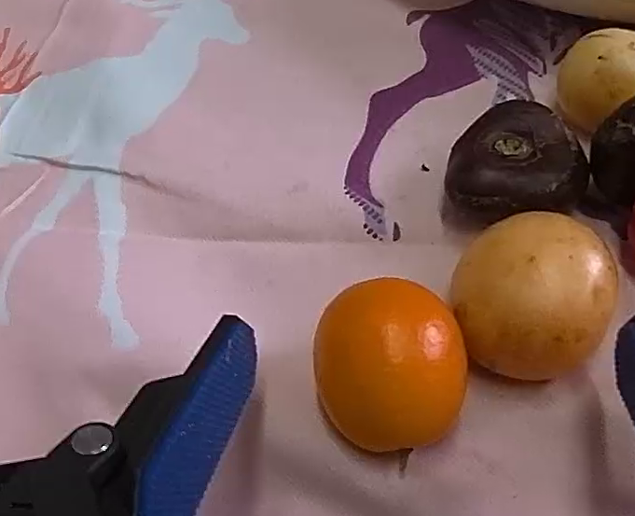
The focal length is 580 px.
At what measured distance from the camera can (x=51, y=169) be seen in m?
0.217

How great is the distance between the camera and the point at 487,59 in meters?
0.208

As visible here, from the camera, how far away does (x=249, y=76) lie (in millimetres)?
228

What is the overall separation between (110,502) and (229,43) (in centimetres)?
21.3

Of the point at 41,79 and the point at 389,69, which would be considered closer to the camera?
the point at 389,69

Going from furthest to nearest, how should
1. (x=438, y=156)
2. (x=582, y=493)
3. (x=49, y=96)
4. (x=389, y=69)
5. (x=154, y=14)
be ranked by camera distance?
(x=154, y=14) → (x=49, y=96) → (x=389, y=69) → (x=438, y=156) → (x=582, y=493)

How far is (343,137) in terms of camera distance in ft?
0.655

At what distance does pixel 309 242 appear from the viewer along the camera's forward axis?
0.586ft

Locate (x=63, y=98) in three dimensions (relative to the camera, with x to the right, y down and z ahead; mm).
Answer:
(-121, -68, 241)

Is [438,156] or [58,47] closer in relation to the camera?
[438,156]

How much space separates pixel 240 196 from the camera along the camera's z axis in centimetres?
19.2

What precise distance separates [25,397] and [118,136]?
4.32 inches

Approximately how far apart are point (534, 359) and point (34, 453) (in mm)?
141

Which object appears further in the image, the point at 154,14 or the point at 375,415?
the point at 154,14

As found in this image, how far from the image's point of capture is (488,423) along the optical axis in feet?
0.445

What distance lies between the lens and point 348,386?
0.405ft

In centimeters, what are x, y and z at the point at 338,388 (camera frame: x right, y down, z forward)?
(0.4, 2.9, 12.5)

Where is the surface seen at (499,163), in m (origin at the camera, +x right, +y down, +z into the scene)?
(0.051, -0.026, 0.155)

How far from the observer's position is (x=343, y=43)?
0.231 m

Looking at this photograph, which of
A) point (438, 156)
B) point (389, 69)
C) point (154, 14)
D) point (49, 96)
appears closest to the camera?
point (438, 156)

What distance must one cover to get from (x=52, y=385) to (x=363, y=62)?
167 millimetres

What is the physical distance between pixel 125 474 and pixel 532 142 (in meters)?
0.137

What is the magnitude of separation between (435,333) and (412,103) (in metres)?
0.109
